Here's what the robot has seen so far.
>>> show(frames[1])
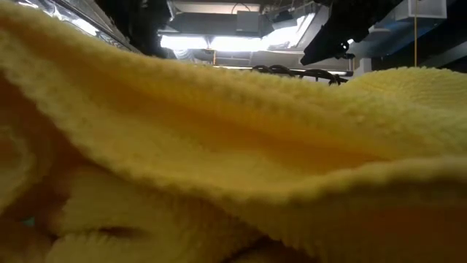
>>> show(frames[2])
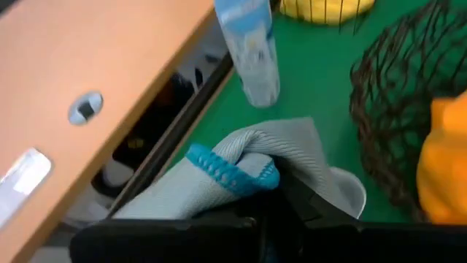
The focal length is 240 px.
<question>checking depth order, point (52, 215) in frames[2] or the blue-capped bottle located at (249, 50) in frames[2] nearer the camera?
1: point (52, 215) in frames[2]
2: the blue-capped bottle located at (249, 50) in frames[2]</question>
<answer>2</answer>
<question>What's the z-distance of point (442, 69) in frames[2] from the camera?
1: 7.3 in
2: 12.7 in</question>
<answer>2</answer>
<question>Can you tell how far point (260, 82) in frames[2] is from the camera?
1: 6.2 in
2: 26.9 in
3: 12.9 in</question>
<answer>3</answer>
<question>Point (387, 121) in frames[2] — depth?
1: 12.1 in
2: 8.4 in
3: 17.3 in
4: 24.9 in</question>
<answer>1</answer>
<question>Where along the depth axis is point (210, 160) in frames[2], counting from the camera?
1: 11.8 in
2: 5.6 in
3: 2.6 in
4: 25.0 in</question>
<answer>3</answer>
